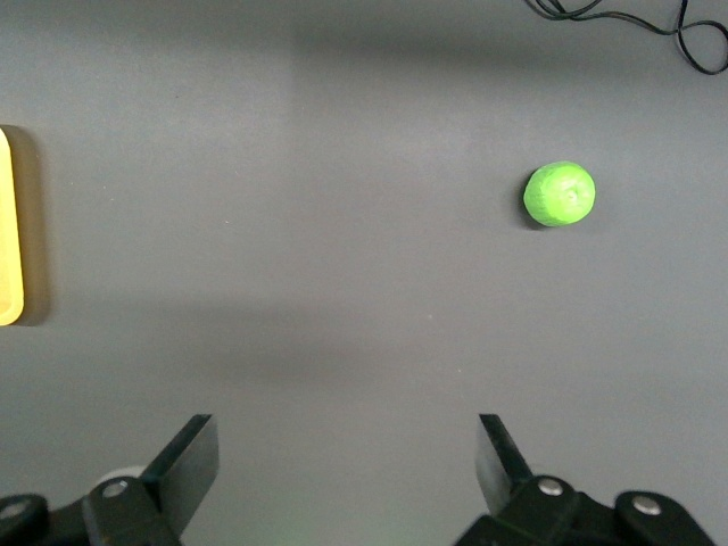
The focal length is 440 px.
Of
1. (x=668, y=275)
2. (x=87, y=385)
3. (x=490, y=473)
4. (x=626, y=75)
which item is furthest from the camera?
(x=87, y=385)

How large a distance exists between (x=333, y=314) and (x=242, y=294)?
12.4cm

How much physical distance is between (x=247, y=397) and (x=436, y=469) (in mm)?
287

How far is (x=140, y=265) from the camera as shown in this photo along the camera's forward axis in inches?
22.95

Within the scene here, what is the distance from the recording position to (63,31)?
20.91 inches

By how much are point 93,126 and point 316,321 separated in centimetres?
37.5

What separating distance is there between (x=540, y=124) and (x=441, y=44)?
153mm

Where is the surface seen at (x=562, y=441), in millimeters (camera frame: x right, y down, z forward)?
(274, 234, 613)

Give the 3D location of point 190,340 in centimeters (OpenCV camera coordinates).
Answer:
(-24.2, 9.0, 60.1)

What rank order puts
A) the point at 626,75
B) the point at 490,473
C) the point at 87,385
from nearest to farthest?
1. the point at 490,473
2. the point at 626,75
3. the point at 87,385

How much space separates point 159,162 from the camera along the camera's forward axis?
1.826ft

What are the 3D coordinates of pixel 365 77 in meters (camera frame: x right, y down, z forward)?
(-0.002, -0.238, 0.531)

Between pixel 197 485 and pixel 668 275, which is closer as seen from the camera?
pixel 197 485

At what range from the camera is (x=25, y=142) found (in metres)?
0.557

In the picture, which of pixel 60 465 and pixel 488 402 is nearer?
pixel 488 402

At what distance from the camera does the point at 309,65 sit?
530mm

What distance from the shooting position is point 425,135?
541 millimetres

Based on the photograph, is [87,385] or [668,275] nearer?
[668,275]

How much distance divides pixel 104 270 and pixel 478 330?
507 millimetres

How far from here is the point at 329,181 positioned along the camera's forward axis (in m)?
0.555

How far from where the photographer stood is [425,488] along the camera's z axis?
0.633 m

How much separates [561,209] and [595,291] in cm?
15.2

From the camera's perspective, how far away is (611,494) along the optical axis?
62.5 centimetres
